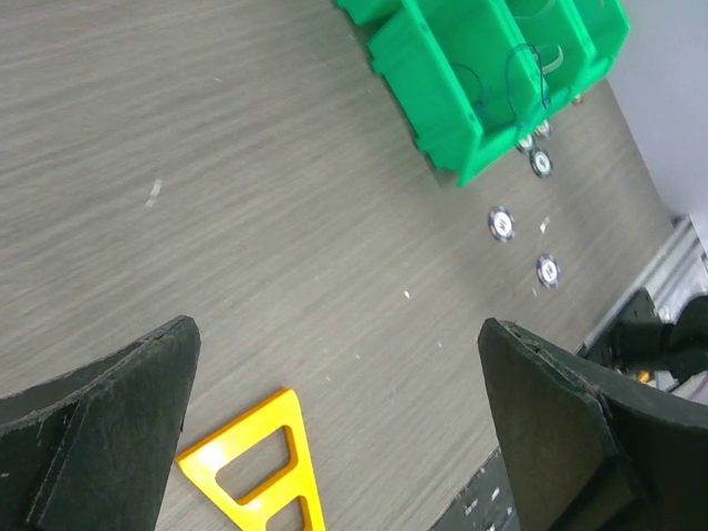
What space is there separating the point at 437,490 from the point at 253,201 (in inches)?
12.34

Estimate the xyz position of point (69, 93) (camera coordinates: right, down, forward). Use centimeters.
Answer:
(-20.3, -12.2, 33.8)

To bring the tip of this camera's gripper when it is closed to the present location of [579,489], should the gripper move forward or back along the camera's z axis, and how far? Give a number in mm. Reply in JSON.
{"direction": "back", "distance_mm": 62}

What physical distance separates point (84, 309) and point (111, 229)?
0.192 ft

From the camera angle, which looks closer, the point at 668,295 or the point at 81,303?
the point at 81,303

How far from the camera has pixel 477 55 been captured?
513mm

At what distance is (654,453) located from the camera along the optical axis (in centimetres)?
6.6

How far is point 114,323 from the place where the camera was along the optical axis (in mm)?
331

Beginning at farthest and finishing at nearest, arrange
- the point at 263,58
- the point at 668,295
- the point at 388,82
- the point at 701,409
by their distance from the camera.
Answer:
the point at 668,295, the point at 388,82, the point at 263,58, the point at 701,409

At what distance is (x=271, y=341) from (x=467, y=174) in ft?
0.827

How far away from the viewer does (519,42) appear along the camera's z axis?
0.485 metres

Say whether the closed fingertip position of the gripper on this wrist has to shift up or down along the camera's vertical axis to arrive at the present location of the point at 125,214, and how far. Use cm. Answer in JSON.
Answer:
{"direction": "up", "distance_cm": 5.6}

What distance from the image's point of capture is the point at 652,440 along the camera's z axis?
0.067m

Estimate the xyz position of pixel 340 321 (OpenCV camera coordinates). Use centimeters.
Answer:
(-1.2, 4.9, 42.2)

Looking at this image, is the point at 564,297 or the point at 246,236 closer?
the point at 246,236

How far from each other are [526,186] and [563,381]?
0.529 m

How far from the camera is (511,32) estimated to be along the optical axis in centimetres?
48.2

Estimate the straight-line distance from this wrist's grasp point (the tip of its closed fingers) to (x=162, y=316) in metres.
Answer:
0.242

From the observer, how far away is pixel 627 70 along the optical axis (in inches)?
28.81

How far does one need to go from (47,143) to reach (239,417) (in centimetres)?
23.7

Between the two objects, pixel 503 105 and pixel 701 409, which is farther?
pixel 503 105

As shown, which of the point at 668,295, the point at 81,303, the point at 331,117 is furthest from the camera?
the point at 668,295

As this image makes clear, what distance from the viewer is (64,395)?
8.4 centimetres

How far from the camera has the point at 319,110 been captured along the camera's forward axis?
1.457 feet

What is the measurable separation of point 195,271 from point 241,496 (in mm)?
172

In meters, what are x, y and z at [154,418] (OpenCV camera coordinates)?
(-0.047, 0.036, 0.111)

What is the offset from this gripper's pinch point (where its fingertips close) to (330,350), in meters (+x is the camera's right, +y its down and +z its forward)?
(-0.018, 0.054, 0.263)
